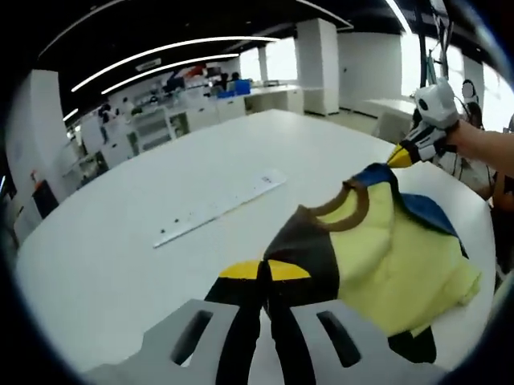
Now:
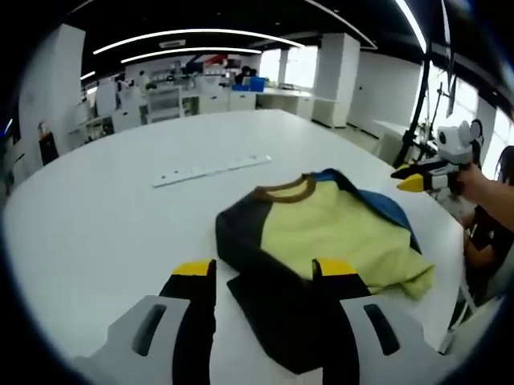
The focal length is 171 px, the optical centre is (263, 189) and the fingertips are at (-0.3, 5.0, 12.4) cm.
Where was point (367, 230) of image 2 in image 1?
[423, 249]
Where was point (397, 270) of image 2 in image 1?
[455, 289]
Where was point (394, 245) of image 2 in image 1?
[450, 260]
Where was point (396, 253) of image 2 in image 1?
[454, 270]
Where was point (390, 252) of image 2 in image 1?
[449, 271]
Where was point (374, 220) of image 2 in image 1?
[424, 234]
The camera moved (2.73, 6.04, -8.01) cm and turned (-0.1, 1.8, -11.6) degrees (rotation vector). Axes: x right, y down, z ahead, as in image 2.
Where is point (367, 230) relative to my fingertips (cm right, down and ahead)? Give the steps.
Match in image 1: (423, 249)
Lens distortion: too large to triangulate
Estimated depth ≈ 25.6 cm
Right of the camera ≈ 18.4 cm
Down from the camera ≈ 7.2 cm
Offset = (right, down, depth) - fingertips = (18.4, 7.2, 25.6) - (-0.3, 5.0, 12.4) = (18.7, 2.2, 13.2) cm
Would closing now pinch that exact spot? no
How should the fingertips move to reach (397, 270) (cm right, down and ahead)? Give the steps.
Match in image 1: (455, 289)
Lens distortion: too large to triangulate
Estimated depth ≈ 15.4 cm
Right of the camera ≈ 17.6 cm
Down from the camera ≈ 10.7 cm
Offset = (right, down, depth) - fingertips = (17.6, 10.7, 15.4) - (-0.3, 5.0, 12.4) = (17.9, 5.7, 3.0) cm
Would closing now pinch that exact spot? no
